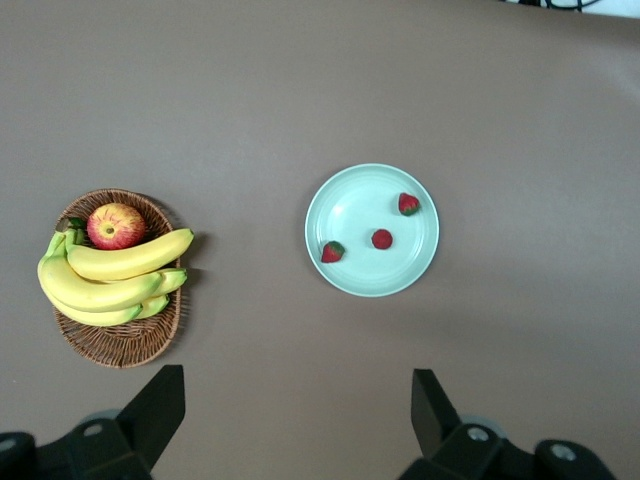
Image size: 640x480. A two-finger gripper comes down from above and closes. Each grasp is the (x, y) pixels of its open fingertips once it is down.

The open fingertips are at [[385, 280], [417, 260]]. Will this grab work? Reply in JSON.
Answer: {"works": false, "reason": "too_narrow"}

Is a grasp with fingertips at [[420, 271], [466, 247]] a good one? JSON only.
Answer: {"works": false, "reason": "finger_hits_object"}

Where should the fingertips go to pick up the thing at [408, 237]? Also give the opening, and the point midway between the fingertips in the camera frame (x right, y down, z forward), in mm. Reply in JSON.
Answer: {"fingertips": [[363, 244], [395, 224]], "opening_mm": 58, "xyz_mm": [87, -15, 597]}

